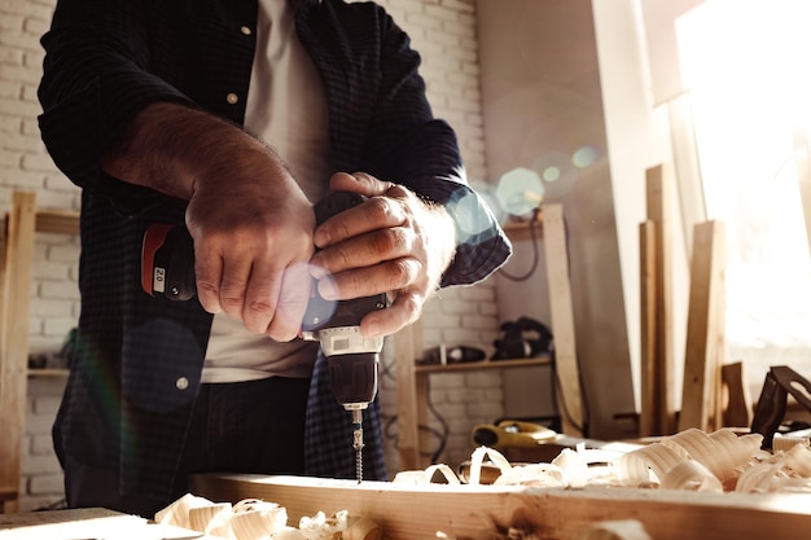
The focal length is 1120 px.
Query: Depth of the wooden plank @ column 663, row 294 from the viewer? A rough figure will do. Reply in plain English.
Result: Somewhere near 236 cm.
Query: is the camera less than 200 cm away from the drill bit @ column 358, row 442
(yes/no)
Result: Yes
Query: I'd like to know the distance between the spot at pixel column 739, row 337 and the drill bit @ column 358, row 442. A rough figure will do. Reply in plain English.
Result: Around 169 cm.
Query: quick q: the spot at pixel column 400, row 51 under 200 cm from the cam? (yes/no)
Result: Yes
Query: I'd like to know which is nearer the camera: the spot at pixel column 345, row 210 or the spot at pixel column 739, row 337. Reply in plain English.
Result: That would be the spot at pixel column 345, row 210.
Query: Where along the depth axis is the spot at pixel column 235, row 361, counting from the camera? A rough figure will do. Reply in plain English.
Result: It's 111 cm away.
